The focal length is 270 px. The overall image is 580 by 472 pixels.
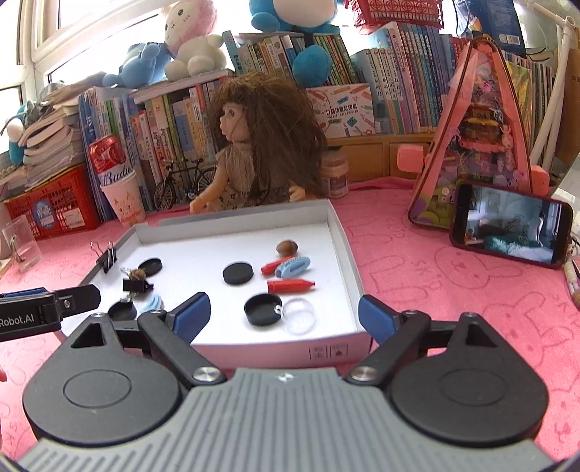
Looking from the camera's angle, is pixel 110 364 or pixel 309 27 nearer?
pixel 110 364

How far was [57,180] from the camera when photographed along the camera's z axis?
0.44 m

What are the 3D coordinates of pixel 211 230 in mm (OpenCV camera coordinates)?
(-107, -1, 379)

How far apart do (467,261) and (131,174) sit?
554mm

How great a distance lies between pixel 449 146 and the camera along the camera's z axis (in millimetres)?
270

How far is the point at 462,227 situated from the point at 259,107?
30.1cm

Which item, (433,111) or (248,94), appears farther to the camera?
(433,111)

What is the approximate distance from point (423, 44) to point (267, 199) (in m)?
0.45

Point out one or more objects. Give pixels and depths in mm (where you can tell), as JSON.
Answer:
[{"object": "brown nut", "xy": [287, 247], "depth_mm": 309}, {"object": "black cap", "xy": [263, 309], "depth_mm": 231}, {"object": "phone", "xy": [508, 225], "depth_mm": 237}, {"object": "black disc", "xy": [237, 272], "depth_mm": 286}, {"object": "clear round lens", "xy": [299, 315]}]

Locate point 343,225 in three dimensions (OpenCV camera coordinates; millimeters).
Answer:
(78, -8, 365)

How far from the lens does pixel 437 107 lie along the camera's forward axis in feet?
1.50

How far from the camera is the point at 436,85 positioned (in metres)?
0.44

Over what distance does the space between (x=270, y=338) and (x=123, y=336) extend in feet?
0.50

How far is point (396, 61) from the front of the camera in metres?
0.41

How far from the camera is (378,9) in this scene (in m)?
0.38

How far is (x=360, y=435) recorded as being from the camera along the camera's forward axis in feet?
0.12

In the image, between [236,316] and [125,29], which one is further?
[125,29]

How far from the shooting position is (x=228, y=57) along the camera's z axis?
18.20 inches
